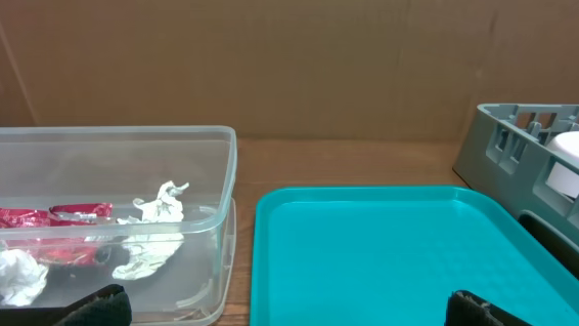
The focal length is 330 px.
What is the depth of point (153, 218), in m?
0.352
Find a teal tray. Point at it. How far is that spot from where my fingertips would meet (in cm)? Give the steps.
Where the fingertips would meet: pixel (286, 303), depth ≈ 9.5 cm
Teal tray: pixel (368, 251), depth ≈ 35.7 cm
Forward = object depth − fingertip depth = 35.7 − 9.5 = 26.2 cm
Right of the fingertips ≈ 8.6 cm
Down from the fingertips ≈ 3.7 cm
Total distance = √(forward² + right² + down²) = √(26.2² + 8.6² + 3.7²) = 27.8 cm
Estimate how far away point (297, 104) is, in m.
0.594
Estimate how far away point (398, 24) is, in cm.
52.5
